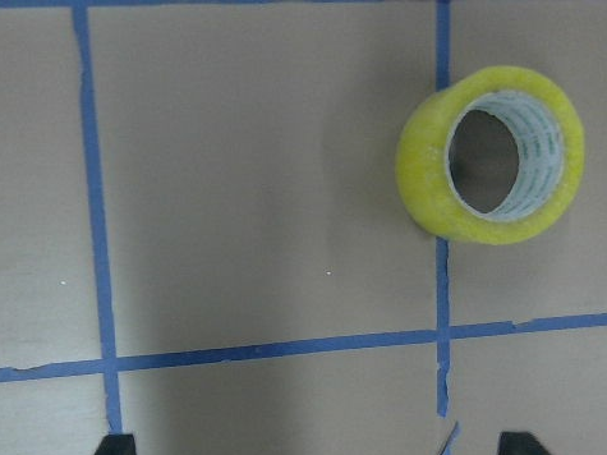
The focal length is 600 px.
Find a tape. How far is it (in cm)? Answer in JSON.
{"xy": [533, 107], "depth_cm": 37.8}
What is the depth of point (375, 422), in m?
0.444
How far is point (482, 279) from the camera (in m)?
0.440
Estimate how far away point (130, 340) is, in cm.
41.2
